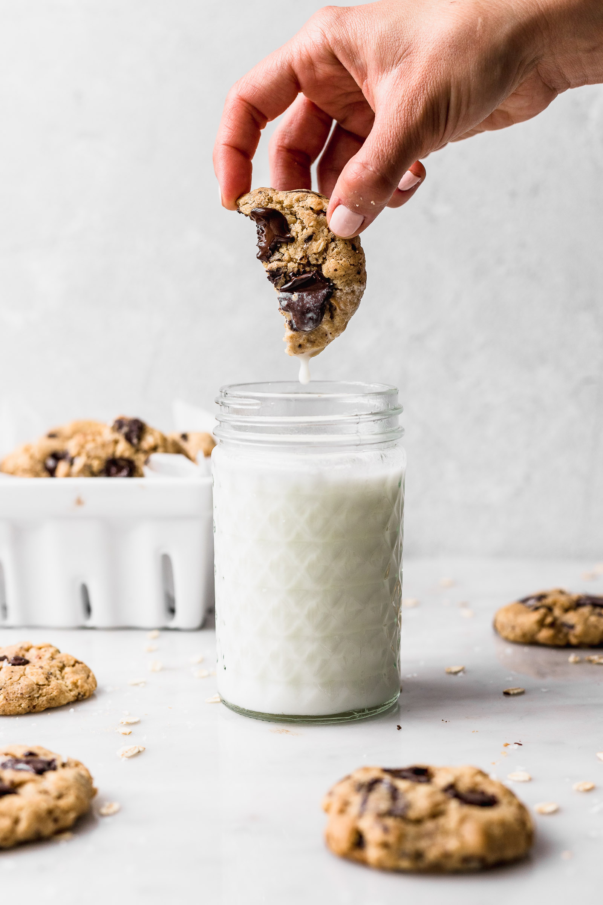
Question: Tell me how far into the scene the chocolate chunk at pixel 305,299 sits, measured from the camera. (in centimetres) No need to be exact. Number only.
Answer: 55

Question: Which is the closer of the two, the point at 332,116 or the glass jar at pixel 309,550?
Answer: glass jar at pixel 309,550

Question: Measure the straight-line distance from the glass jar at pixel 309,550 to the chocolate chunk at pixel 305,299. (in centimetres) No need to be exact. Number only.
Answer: 10

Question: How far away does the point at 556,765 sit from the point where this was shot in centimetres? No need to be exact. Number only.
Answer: 53

